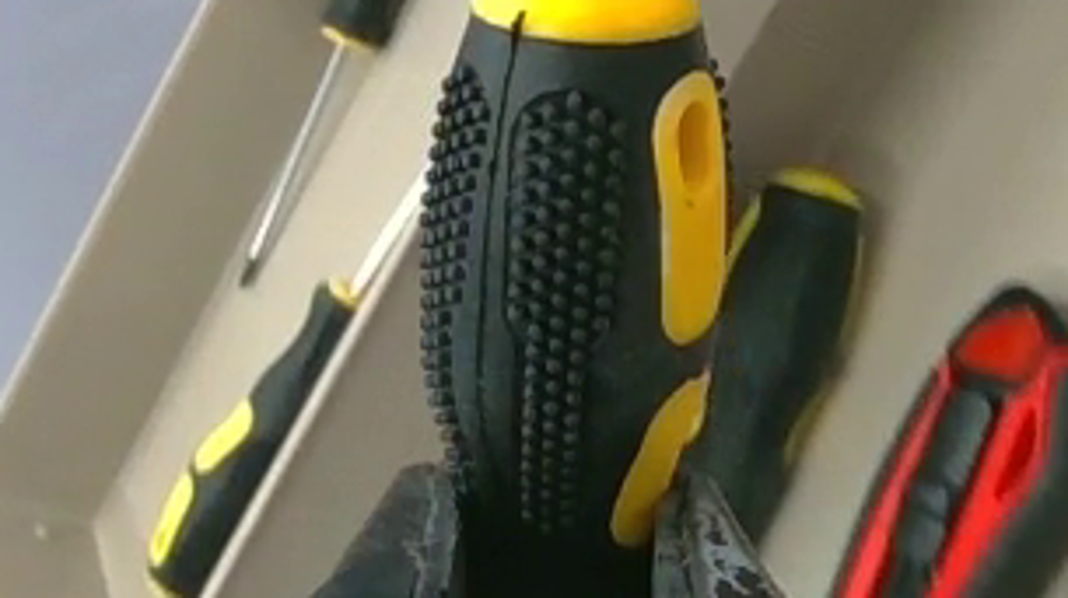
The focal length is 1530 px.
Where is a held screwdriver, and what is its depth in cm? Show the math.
Location: (579, 264)
Opposite edges: (424, 367), (704, 413)
Apparent span = sqrt((704 - 424)^2 + (413 - 367)^2) = 284 px
True span: about 2.3 cm
Distance = focal length * true span / apparent span = 1530 * 2.3 / 284 = 12.4 cm
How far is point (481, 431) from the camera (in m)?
0.120
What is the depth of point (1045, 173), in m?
0.298
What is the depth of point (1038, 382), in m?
0.266
